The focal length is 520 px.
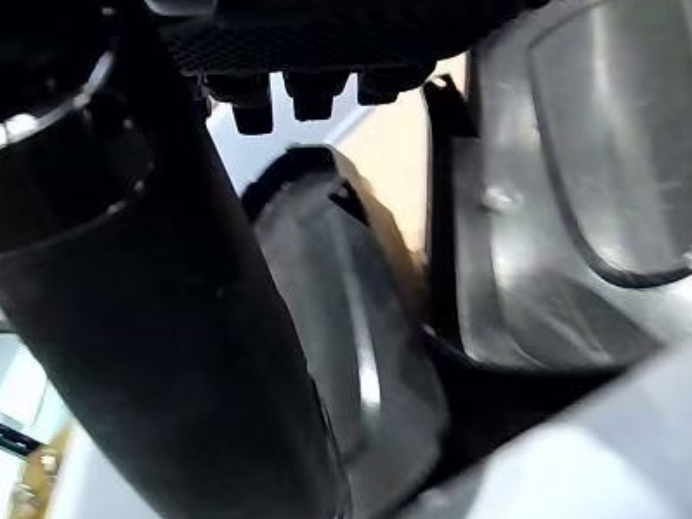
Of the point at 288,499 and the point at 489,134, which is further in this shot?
the point at 489,134

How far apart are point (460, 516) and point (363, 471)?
48 millimetres

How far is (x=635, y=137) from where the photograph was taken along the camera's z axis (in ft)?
0.74

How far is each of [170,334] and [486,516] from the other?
7.3cm

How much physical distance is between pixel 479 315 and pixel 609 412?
119 millimetres

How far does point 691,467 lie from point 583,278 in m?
0.12

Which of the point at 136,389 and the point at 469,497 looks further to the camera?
the point at 469,497

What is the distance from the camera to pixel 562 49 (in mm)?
280

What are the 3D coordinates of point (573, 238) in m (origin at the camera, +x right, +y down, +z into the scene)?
(0.085, -0.008, 0.217)

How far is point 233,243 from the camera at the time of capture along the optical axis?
0.07 m

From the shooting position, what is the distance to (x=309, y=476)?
9.0 centimetres

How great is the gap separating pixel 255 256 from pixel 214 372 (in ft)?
0.06

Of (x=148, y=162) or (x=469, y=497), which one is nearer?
(x=148, y=162)

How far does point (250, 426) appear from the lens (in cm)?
7.6

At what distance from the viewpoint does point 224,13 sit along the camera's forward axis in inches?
2.19

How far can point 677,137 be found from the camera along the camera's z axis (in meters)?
0.22

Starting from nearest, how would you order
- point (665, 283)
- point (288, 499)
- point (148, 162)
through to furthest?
point (148, 162), point (288, 499), point (665, 283)

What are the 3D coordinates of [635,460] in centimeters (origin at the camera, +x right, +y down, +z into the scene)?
(4.6, 3.2, 9.3)

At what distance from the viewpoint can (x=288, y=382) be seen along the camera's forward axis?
0.08 m

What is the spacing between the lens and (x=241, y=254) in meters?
0.07

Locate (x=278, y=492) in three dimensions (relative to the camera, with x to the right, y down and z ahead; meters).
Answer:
(-0.011, 0.039, 0.087)

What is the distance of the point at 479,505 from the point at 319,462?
3.4 centimetres

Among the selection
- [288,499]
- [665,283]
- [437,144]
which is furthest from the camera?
[437,144]
